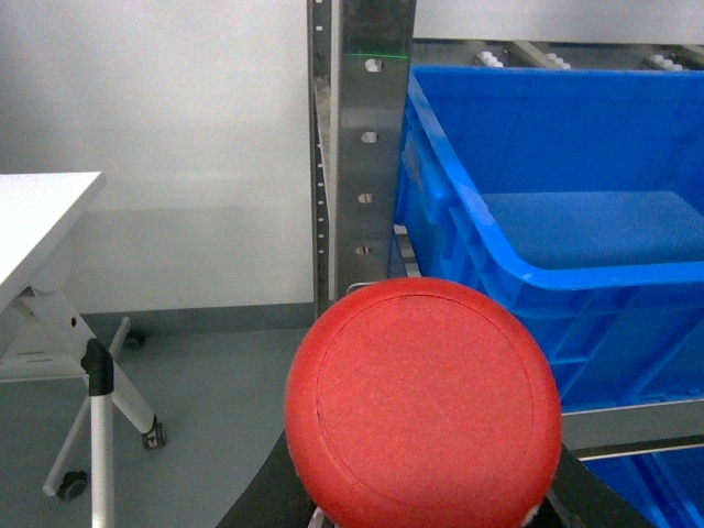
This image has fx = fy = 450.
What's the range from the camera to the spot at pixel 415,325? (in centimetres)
6.2 cm
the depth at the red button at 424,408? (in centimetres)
5.7 cm
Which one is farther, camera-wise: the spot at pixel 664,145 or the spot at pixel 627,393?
the spot at pixel 664,145
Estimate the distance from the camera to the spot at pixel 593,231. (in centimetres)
54.7 cm
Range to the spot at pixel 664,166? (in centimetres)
58.9 cm
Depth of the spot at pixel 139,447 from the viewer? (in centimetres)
110.3 cm
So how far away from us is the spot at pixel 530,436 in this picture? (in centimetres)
5.7 cm
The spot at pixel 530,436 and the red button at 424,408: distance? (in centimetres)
1.4 cm
